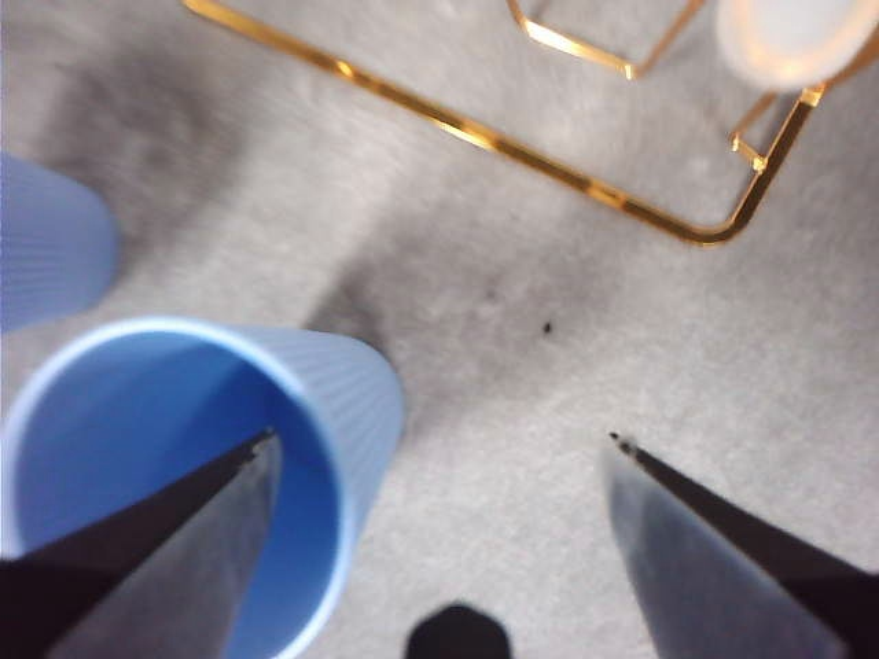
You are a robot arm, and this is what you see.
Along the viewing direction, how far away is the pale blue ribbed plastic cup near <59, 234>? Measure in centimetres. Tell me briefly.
21.1cm from the camera.
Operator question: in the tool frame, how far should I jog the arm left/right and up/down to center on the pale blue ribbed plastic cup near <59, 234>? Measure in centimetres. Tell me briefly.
Move 13.4cm to the left and 2.5cm up.
